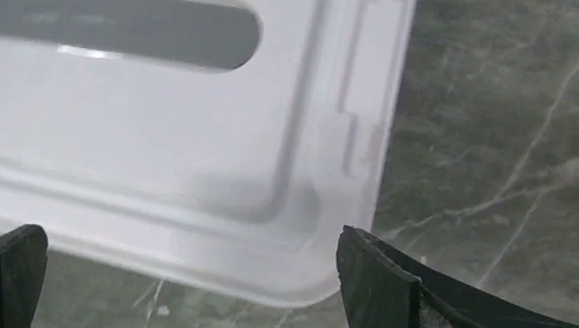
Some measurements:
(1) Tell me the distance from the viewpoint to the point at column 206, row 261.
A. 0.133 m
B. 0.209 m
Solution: B.
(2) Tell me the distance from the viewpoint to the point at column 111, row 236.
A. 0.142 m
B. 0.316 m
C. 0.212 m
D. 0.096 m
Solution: C.
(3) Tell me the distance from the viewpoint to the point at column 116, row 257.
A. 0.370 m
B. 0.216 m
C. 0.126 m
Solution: B.
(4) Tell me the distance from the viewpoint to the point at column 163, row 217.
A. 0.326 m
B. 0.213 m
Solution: B.
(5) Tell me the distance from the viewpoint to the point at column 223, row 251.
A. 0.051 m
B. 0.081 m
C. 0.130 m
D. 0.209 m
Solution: D.
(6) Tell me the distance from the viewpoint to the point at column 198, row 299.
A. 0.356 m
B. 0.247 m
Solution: A.
